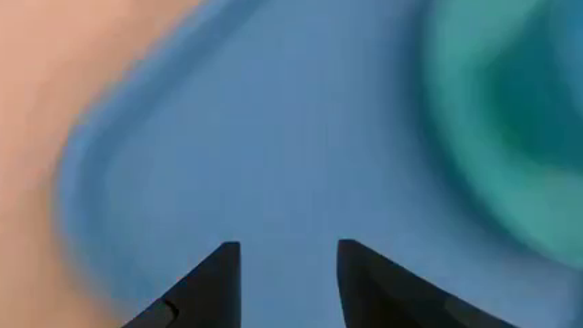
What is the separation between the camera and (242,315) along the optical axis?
23.9 centimetres

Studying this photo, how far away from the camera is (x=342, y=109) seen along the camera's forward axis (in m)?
0.29

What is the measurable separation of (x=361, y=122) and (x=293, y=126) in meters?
0.05

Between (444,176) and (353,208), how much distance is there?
79 mm

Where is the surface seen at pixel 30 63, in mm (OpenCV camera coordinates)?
(-136, -53, 217)

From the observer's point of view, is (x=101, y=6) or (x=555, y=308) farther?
(x=555, y=308)

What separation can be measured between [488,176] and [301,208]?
0.458 feet

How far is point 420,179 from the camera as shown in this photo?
311mm

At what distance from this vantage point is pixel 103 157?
22.2 centimetres

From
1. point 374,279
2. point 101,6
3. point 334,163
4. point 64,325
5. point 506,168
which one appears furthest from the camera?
point 506,168

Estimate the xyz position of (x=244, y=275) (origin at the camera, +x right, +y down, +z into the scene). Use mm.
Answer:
(-27, 63, 244)

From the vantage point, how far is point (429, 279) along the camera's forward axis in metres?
0.30

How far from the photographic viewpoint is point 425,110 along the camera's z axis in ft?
1.07

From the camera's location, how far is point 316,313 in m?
0.26

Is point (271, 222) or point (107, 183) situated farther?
point (271, 222)

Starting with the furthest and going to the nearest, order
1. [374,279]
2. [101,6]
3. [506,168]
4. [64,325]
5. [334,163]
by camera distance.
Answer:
[506,168], [334,163], [101,6], [64,325], [374,279]

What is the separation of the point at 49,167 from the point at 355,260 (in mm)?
180

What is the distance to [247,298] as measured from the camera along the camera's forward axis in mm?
242

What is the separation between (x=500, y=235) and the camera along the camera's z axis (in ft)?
1.09

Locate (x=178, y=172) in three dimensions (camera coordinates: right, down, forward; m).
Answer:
(-0.063, 0.005, 0.239)

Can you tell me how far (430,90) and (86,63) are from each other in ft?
0.76

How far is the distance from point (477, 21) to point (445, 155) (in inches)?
4.33

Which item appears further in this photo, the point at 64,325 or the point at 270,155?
the point at 270,155
